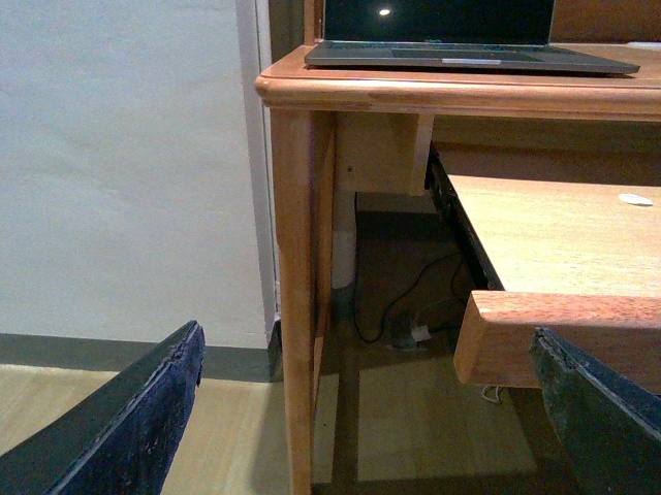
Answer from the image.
am i left of the desk leg
Answer yes or no.
No

Looking down the gripper's axis, how far ahead of the tips is the desk leg? (Unit: mm) No need to be exact.
295

